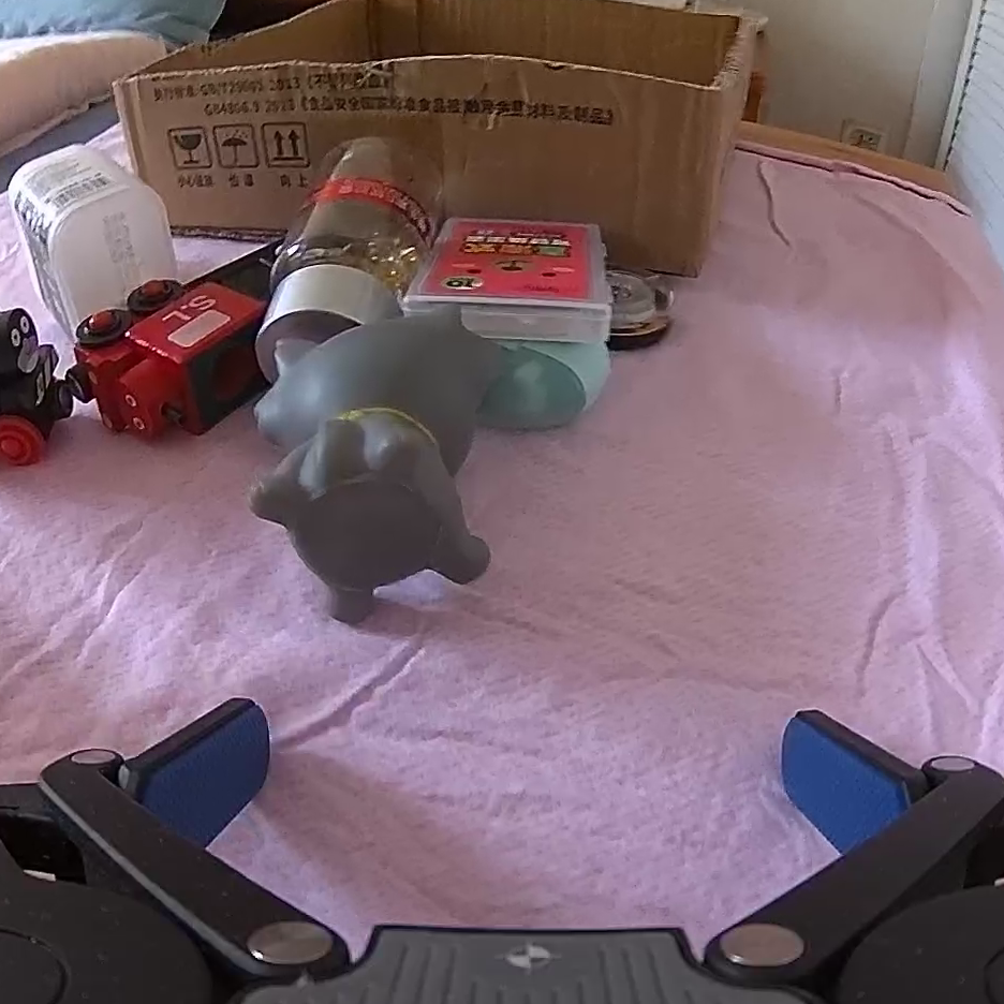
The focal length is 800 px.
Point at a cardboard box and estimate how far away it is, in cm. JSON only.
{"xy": [551, 107], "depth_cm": 24.4}
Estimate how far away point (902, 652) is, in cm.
16.8
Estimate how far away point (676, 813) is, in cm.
14.3
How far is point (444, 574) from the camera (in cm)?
16.8
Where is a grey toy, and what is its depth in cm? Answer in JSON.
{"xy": [372, 413], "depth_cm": 15.5}
